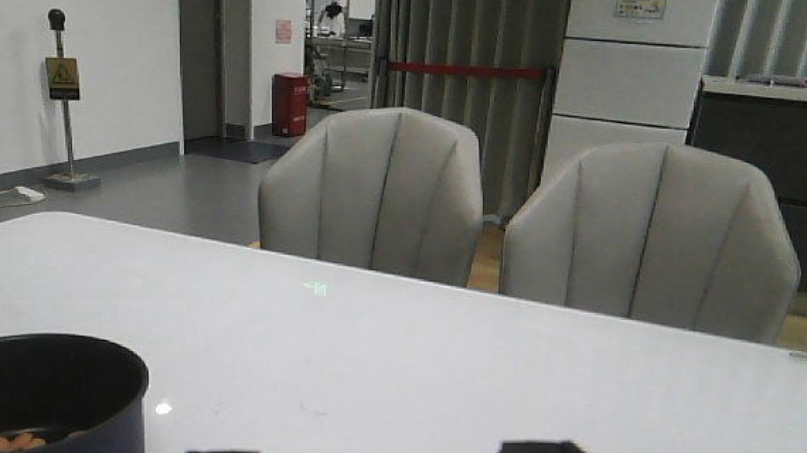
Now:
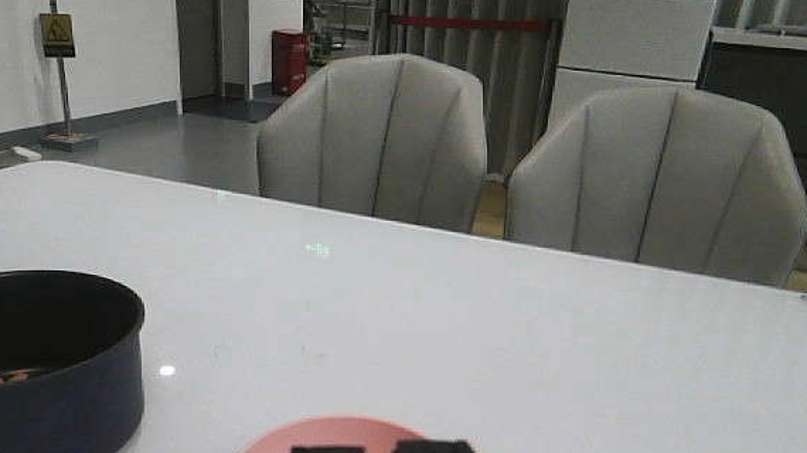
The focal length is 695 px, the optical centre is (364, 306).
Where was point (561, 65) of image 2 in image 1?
[556, 112]
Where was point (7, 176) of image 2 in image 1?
[10, 226]
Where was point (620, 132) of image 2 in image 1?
[613, 186]
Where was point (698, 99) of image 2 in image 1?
[687, 156]
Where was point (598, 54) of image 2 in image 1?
[591, 102]
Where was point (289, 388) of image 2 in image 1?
[287, 450]
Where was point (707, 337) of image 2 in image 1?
[698, 397]
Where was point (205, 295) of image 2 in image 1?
[206, 351]
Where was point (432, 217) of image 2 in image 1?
[429, 265]
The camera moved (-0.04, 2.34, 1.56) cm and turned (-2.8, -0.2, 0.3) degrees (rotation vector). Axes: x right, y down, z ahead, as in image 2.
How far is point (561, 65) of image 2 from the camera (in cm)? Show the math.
In image 1: (556, 112)
Lens distortion: small
Corrected for the turn = (556, 112) rotated by (2.8, 0.2, -0.3) degrees = (560, 74)
Shift in y = 74 − 65 = 9 px, too small to triangulate
Estimated depth ≈ 267.9 cm
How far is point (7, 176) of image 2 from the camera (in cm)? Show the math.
In image 1: (10, 226)
Lens distortion: small
Corrected for the turn = (10, 226) rotated by (2.8, 0.2, -0.3) degrees = (10, 193)
Shift in y = 193 − 176 = 17 px
Pixels from centre = 193 − 306 = -113 px
Depth = (focal length × move down − pixels from centre × move ahead) ÷ shift = (695 × 2.34 − (-113) × 1.56) ÷ 17 = (1626.3 − (-176.28)) ÷ 17 = 1802.58 ÷ 17 = 106.0 cm
